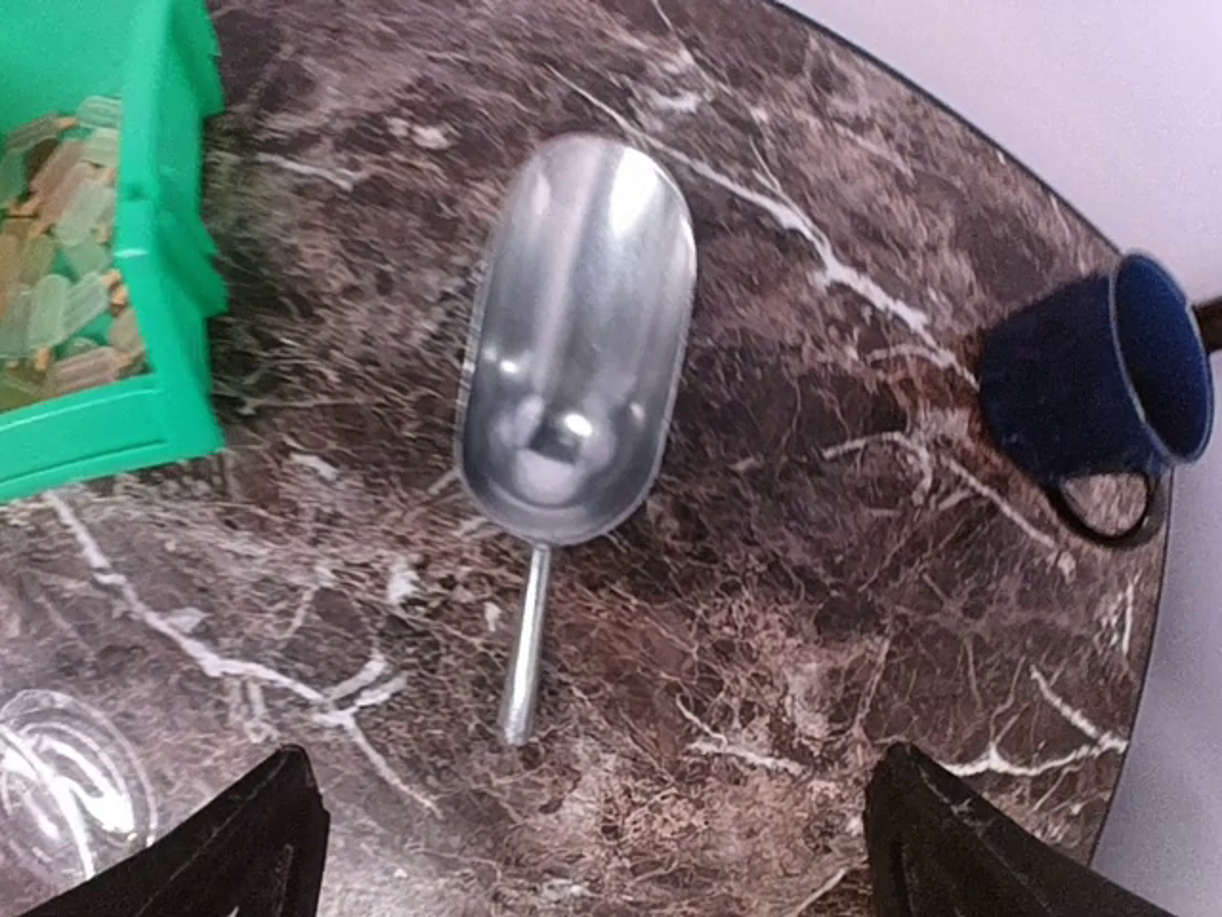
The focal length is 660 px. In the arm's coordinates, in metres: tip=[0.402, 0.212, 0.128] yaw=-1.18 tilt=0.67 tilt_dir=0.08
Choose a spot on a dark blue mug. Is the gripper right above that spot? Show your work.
Dark blue mug: at (1096, 386)
Going straight down, the gripper lands at: (519, 693)
Gap right in the image ≈ 0.204 m
Gap up in the image ≈ 0.096 m
Image right, in the arm's axes = (cos(yaw), sin(yaw)) = (cos(-1.18), sin(-1.18)) = (0.381, -0.925)
Image up, in the arm's axes = (-sin(yaw), cos(yaw)) = (0.925, 0.381)
Move = gap right · image right + gap up · image up = 0.204 · (0.381, -0.925) + 0.096 · (0.925, 0.381) = (0.167, -0.152) m
Target = tip + move = (0.402, 0.212) + (0.167, -0.152) = (0.569, 0.060) m
Length of the move = √(0.167² + (-0.152)²) = 0.226 m
Lined up (within 0.02 m)? 0.226 ≥ 0.02, so no
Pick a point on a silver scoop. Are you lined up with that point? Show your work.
Silver scoop: at (583, 306)
Going straight down, the gripper lands at: (519, 693)
Gap right in the image ≈ 0.012 m
Gap up in the image ≈ 0.105 m
Image right, in the arm's axes = (cos(yaw), sin(yaw)) = (cos(-1.18), sin(-1.18)) = (0.381, -0.925)
Image up, in the arm's axes = (-sin(yaw), cos(yaw)) = (0.925, 0.381)
Move = gap right · image right + gap up · image up = 0.012 · (0.381, -0.925) + 0.105 · (0.925, 0.381) = (0.102, 0.029) m
Target = tip + move = (0.402, 0.212) + (0.102, 0.029) = (0.504, 0.241) m
Length of the move = √(0.102² + 0.029²) = 0.106 m
Lined up (within 0.02 m)? 0.106 ≥ 0.02, so no
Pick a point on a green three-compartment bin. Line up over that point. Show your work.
Green three-compartment bin: at (142, 52)
Going straight down, the gripper lands at: (519, 693)
Gap right in the image ≈ -0.121 m
Gap up in the image ≈ 0.170 m
Image right, in the arm's axes = (cos(yaw), sin(yaw)) = (cos(-1.18), sin(-1.18)) = (0.381, -0.925)
Image up, in the arm's axes = (-sin(yaw), cos(yaw)) = (0.925, 0.381)
Move = gap right · image right + gap up · image up = -0.121 · (0.381, -0.925) + 0.170 · (0.925, 0.381) = (0.111, 0.177) m
Target = tip + move = (0.402, 0.212) + (0.111, 0.177) = (0.513, 0.389) m
Length of the move = √(0.111² + 0.177²) = 0.209 m
Lined up already (within 0.02 m)? 0.209 ≥ 0.02, so no
